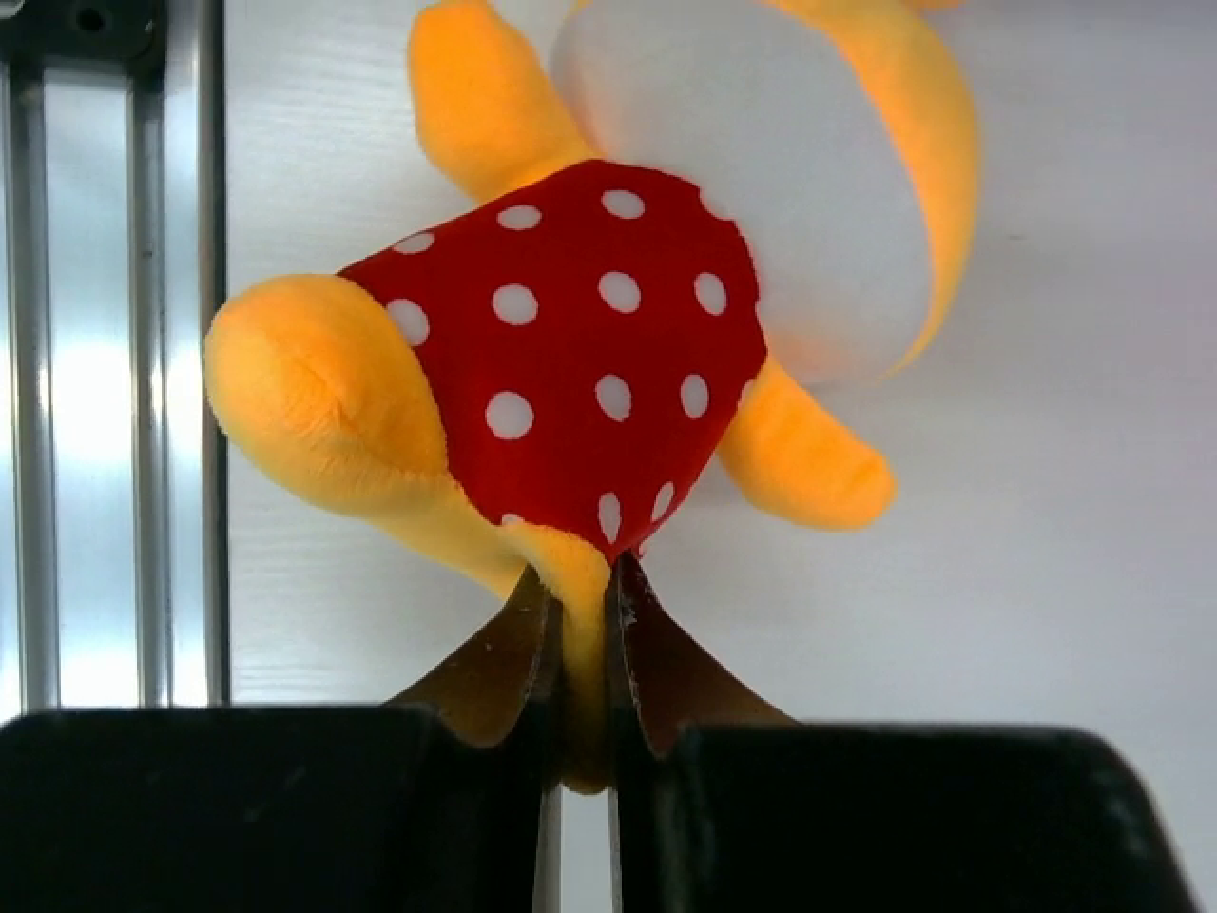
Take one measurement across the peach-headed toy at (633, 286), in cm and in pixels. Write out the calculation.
True size ~ 15.0 cm
Edges: (407, 57), (867, 523)
Apparent size = sqrt((867 - 407)**2 + (523 - 57)**2) = 655 px
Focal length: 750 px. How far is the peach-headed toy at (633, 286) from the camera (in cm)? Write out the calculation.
Depth = focal length * true size / apparent size = 750 * 15.0 / 655 = 17.2 cm
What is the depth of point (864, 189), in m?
0.165
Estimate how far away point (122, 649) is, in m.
0.209
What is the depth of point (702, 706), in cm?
7.6
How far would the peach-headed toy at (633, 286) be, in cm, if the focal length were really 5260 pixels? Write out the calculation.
Depth = focal length * true size / apparent size = 5260 * 15.0 / 655 = 120.5 cm
